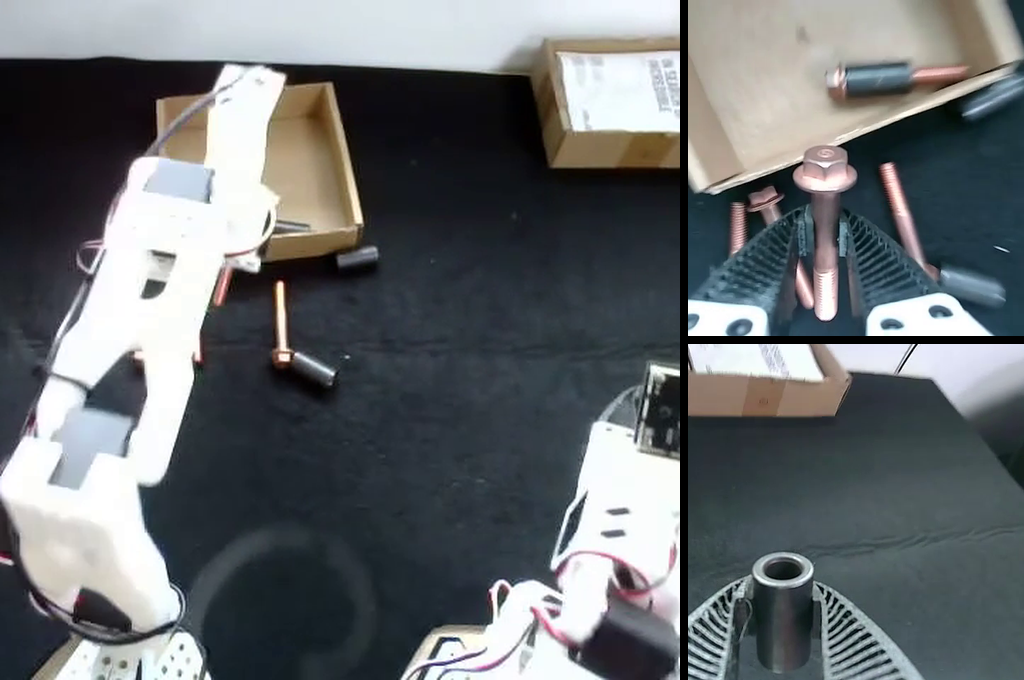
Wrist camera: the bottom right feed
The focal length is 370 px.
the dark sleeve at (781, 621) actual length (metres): 0.043
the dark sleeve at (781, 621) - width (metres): 0.020
